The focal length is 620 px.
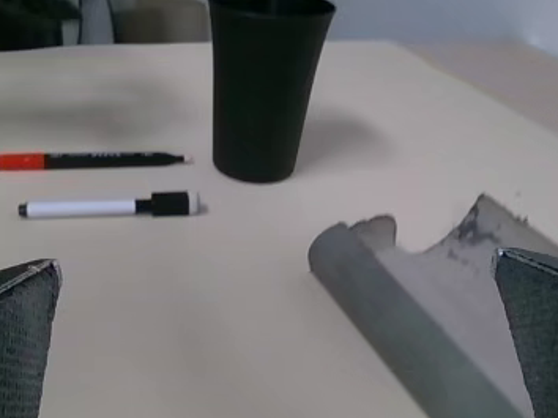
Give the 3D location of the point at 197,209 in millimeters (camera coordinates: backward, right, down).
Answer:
(-399, -53, 0)

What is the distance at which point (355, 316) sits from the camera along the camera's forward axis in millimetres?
316

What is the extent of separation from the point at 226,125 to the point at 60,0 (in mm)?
130

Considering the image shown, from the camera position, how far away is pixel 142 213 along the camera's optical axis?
15.15 inches

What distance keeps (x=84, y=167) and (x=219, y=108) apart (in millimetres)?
104

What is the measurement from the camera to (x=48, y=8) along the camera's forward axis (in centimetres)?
36.7

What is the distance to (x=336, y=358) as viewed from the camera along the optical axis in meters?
0.296

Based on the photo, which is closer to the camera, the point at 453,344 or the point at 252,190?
the point at 453,344

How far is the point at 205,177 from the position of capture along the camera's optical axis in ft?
1.437

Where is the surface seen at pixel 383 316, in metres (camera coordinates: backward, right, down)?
(-0.298, 0.049, 0.051)

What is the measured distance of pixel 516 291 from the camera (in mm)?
97

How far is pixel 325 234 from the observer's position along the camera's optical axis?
1.118 ft

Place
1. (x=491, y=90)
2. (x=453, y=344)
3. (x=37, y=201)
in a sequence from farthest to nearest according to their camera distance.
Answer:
(x=491, y=90), (x=37, y=201), (x=453, y=344)

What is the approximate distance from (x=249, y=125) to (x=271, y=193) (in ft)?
0.160

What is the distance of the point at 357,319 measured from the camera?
0.315 metres

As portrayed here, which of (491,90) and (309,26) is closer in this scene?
(309,26)

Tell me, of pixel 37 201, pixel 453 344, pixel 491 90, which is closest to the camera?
pixel 453 344

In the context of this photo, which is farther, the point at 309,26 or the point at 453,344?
the point at 309,26

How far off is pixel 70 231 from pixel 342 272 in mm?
162

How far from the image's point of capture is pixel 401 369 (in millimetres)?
288

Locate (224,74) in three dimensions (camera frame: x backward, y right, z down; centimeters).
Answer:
(-40.6, -3.6, -8.7)

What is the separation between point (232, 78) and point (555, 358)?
337mm

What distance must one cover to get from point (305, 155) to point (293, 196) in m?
0.066
